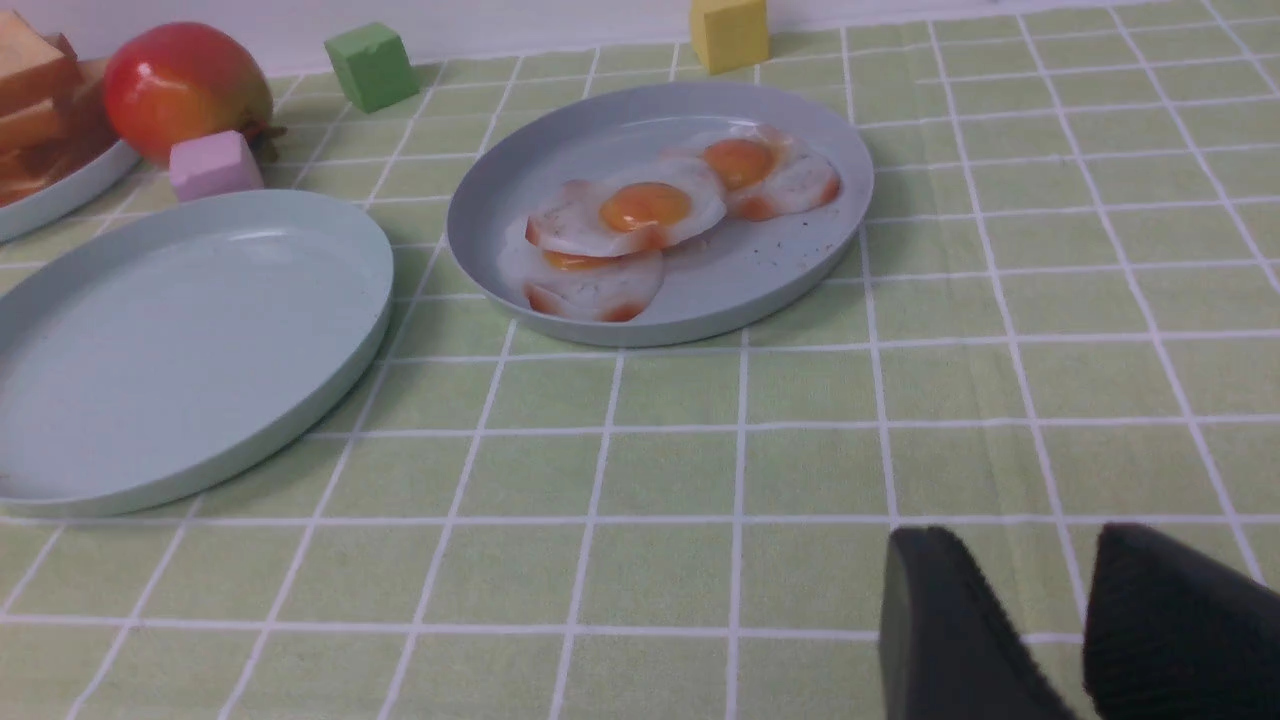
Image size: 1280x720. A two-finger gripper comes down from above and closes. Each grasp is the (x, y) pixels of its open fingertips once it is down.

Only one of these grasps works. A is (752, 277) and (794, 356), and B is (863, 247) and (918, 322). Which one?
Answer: A

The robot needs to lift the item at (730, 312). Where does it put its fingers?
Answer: [[677, 308], [711, 372]]

